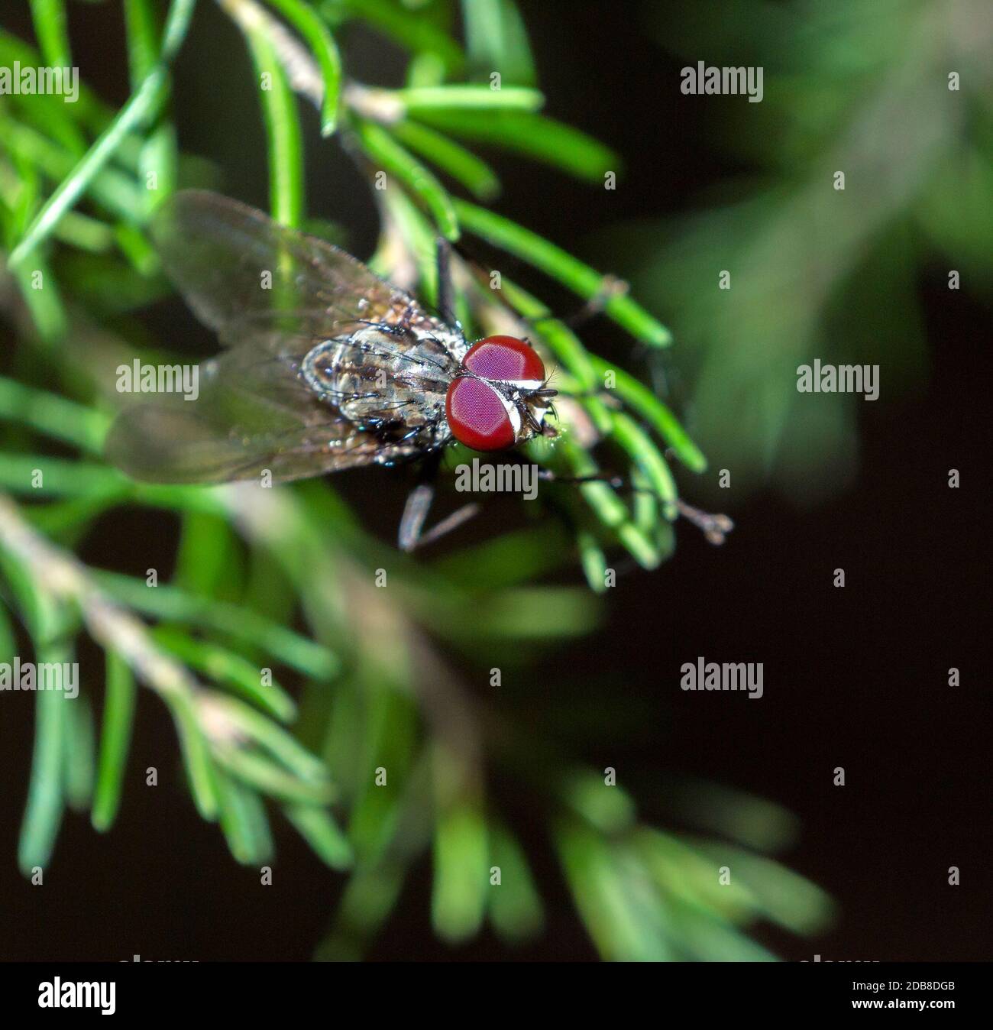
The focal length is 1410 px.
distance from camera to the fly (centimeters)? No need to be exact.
4

